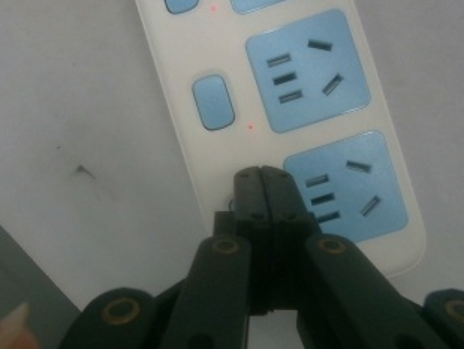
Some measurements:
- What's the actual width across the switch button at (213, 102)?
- 0.4 in
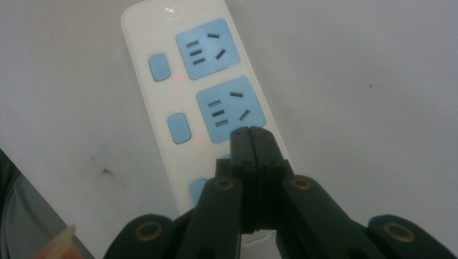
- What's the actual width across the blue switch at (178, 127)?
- 0.5 in
